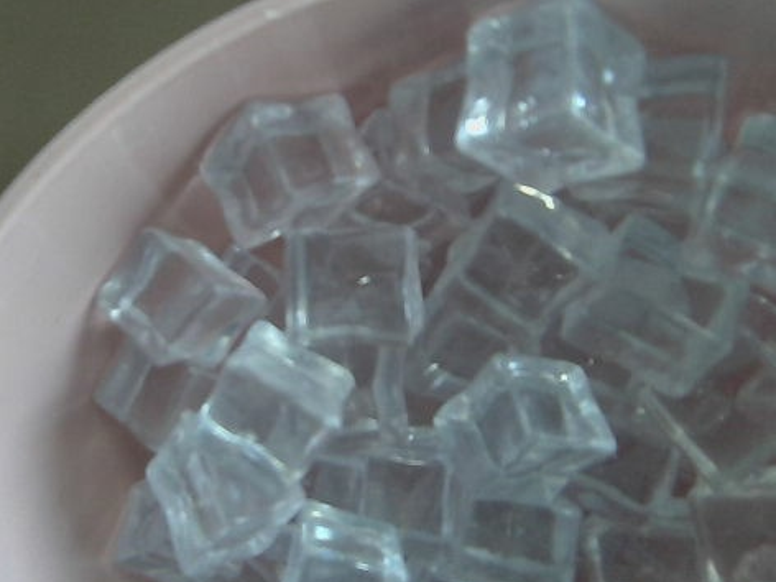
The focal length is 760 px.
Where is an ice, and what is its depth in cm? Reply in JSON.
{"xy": [548, 119], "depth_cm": 11.4}
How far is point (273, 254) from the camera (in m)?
0.152
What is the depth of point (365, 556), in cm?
15.7
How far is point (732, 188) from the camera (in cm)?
13.0
